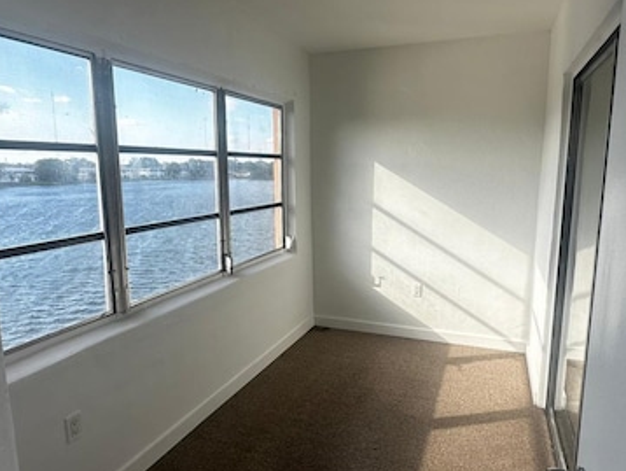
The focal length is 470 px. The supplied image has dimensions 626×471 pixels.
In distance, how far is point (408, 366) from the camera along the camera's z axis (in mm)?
3507

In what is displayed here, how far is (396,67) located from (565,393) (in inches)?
104

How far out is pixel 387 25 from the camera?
3.27 metres

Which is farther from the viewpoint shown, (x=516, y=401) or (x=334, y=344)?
(x=334, y=344)

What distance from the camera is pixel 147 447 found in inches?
92.7

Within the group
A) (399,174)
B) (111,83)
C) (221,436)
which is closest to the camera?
(111,83)

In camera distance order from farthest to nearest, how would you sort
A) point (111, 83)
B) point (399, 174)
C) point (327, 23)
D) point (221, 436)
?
point (399, 174)
point (327, 23)
point (221, 436)
point (111, 83)

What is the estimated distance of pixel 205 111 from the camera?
281 centimetres

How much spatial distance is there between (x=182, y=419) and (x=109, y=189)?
1.32 m

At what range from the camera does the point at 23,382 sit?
1711 mm

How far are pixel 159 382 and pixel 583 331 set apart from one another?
213cm

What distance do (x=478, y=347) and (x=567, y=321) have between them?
4.39 feet

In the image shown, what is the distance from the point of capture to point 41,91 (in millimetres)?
1837

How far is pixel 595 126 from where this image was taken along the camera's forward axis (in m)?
2.27

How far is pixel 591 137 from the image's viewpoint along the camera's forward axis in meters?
2.33

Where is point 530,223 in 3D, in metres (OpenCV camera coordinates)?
(1.69, -0.09, 3.61)

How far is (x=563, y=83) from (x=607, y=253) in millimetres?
2095

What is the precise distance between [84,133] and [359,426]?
2.09 metres

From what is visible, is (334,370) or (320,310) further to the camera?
(320,310)

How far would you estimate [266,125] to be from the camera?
3.60 m

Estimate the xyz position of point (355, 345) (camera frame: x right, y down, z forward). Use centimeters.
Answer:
(37, 93, 393)

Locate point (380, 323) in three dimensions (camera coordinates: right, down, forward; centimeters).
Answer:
(61, 79, 420)

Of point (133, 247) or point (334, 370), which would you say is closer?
point (133, 247)
